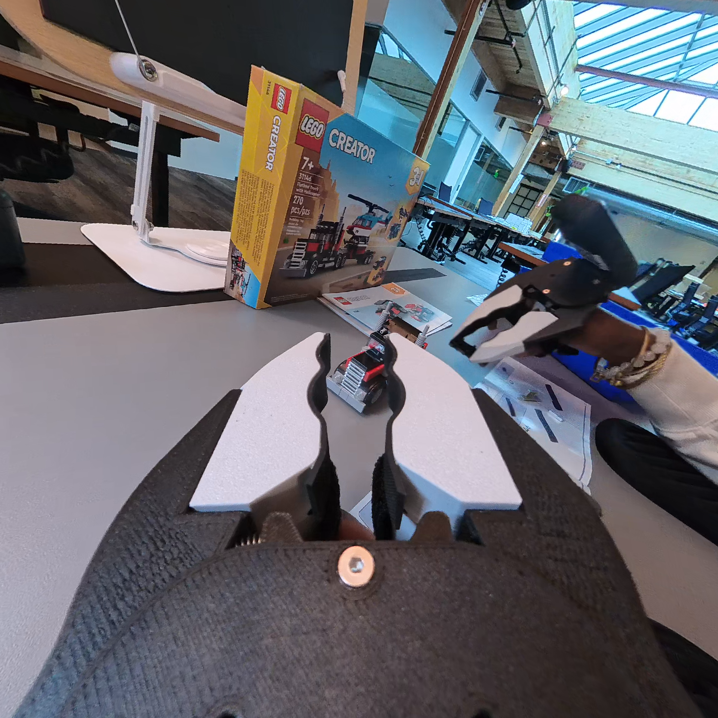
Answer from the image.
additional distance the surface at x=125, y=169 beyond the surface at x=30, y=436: 280.7 cm.
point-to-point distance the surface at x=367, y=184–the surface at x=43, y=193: 273.2 cm.
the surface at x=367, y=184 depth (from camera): 33.8 cm.
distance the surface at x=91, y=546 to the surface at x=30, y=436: 6.9 cm.
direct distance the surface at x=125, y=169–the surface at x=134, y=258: 378.3 cm.
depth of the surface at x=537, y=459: 7.2 cm.
